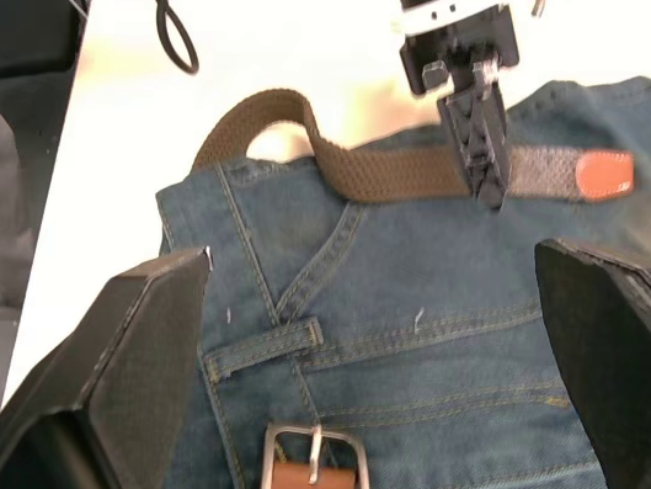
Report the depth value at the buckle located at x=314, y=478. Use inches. Close to 7.1 inches.
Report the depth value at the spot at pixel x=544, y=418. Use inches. Close to 8.2 inches.
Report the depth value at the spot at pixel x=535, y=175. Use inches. Close to 10.4 inches.
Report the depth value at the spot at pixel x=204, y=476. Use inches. Close to 7.7 inches.
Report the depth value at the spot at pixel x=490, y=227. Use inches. Close to 10.3 inches.
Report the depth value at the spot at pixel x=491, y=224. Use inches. Close to 10.3 inches.
